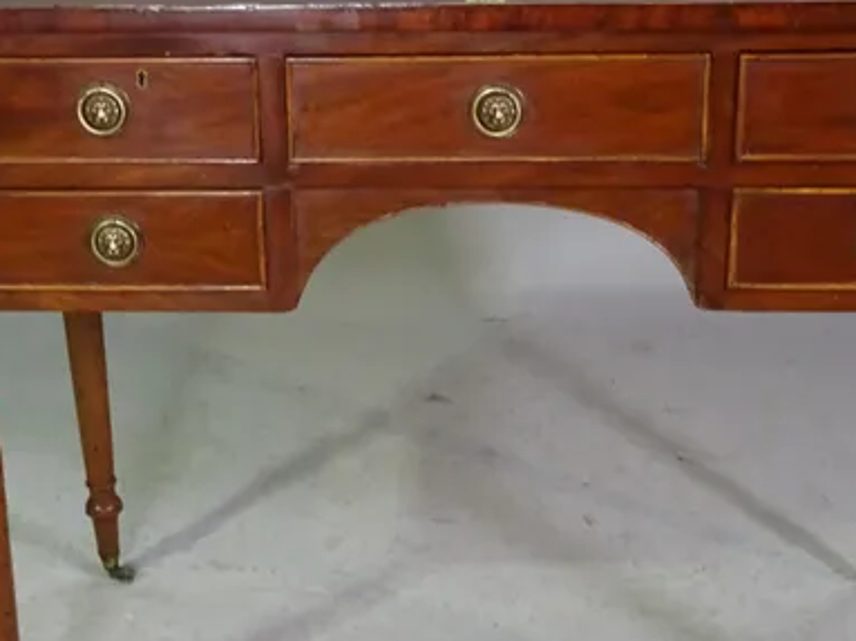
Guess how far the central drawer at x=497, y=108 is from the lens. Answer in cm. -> 203.8 centimetres
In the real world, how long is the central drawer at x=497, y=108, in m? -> 0.348 metres
